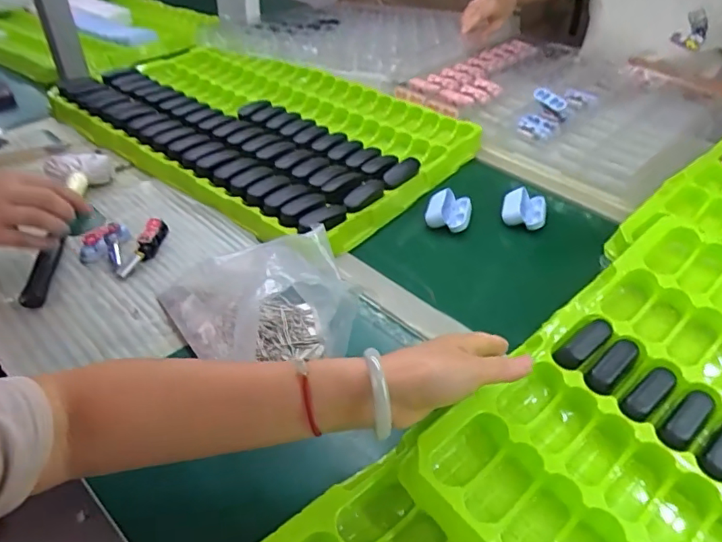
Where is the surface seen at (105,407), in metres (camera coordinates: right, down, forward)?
(-0.161, 0.086, 0.335)

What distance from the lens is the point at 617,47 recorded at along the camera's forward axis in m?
1.089

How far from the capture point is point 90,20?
1070 mm

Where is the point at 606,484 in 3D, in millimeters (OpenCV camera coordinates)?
(182, 158, 394)

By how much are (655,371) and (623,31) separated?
90.4cm

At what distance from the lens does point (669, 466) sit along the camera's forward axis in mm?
386

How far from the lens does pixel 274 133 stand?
771mm

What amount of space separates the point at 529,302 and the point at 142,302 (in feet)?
1.502

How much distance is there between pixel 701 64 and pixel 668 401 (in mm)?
934

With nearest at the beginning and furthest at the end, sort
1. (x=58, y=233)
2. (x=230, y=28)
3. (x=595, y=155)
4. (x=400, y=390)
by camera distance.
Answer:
(x=400, y=390) < (x=58, y=233) < (x=595, y=155) < (x=230, y=28)

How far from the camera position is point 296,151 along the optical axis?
738 mm

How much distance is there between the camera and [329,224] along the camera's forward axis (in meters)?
0.611

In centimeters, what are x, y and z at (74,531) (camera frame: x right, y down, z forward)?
(-58.3, 53.0, 107.9)

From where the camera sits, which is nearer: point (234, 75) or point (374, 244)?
point (374, 244)

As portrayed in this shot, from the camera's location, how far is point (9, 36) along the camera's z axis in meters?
1.005

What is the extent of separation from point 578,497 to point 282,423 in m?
0.209

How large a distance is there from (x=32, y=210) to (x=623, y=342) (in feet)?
1.800

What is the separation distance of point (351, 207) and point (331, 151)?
0.461 ft

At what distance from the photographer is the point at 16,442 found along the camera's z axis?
0.285 metres

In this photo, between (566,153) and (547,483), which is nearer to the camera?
(547,483)

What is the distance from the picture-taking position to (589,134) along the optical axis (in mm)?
838

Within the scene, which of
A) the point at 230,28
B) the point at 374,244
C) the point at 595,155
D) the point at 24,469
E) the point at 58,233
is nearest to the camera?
the point at 24,469

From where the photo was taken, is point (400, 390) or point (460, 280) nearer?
point (400, 390)
